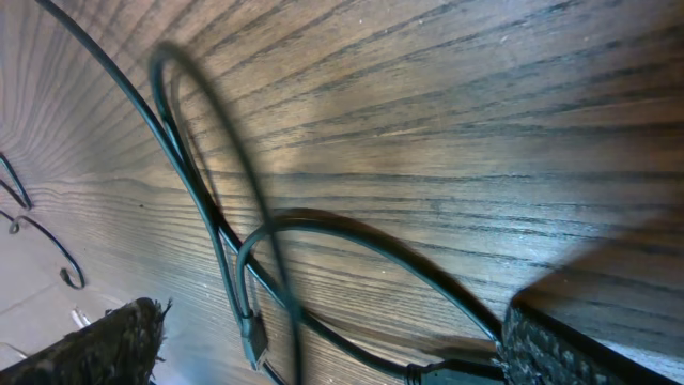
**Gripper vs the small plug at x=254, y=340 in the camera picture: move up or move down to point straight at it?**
Down.

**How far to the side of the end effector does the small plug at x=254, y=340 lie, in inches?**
Left: 2.0 inches.

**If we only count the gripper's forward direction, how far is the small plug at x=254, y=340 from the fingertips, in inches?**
Approximately 3.0 inches.

